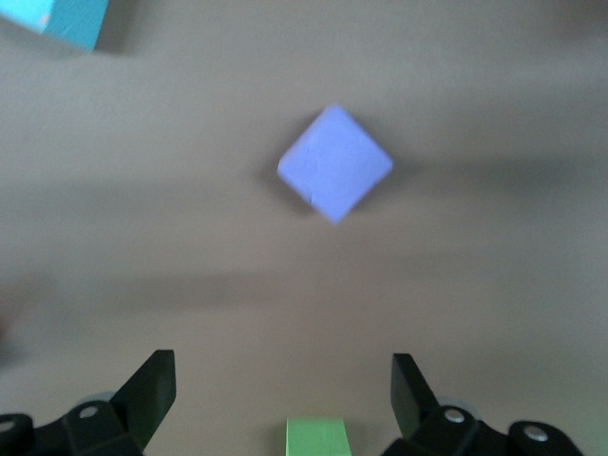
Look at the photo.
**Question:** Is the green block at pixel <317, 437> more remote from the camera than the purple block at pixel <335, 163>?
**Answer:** yes

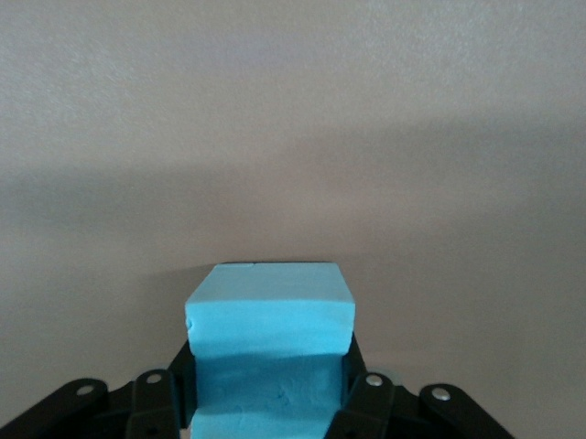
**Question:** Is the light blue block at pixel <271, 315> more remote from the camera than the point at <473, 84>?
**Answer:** no

